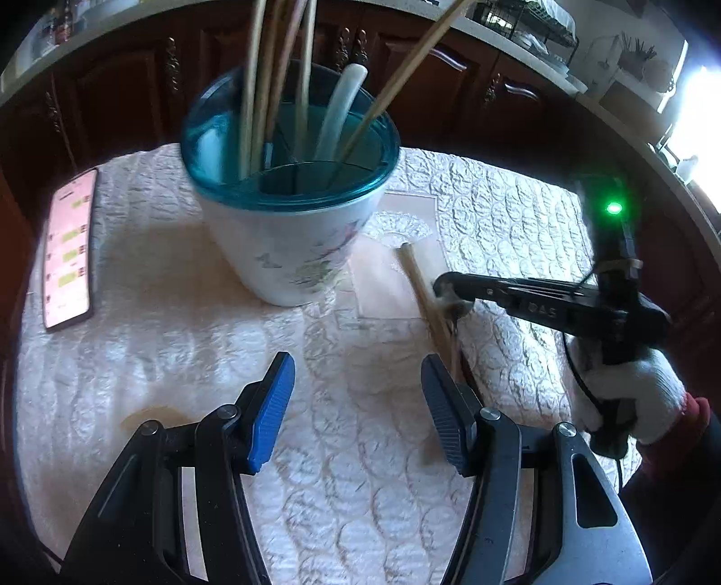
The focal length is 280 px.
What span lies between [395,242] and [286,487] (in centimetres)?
20.7

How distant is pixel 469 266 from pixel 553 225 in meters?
0.18

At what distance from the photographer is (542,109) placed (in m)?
0.60

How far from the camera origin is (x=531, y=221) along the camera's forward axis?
28.9 cm

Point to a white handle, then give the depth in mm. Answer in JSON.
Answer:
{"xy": [338, 113], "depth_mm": 139}

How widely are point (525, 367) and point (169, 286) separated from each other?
29.6 cm

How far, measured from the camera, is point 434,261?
0.24 metres

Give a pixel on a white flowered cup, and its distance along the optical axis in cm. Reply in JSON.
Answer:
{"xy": [289, 252], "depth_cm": 12.7}

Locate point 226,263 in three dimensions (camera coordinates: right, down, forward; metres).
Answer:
(-0.099, -0.025, 0.196)

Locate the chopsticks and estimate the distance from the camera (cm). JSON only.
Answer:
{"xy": [424, 293], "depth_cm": 22.0}

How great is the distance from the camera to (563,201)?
1.040 ft

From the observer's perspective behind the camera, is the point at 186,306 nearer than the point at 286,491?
No

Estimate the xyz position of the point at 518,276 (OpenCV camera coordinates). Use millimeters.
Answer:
(170, -20, 258)

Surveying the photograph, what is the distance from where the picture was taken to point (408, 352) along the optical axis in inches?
7.55

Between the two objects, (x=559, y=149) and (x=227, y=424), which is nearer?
(x=227, y=424)

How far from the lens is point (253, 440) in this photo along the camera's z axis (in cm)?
6.9

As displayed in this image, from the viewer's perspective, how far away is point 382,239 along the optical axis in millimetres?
240

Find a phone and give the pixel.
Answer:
(68, 248)

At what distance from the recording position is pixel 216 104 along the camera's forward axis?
0.12 metres

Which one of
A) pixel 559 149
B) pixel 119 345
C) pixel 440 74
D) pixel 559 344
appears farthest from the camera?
pixel 559 149

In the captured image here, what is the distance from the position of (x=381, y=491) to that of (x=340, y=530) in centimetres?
3.6
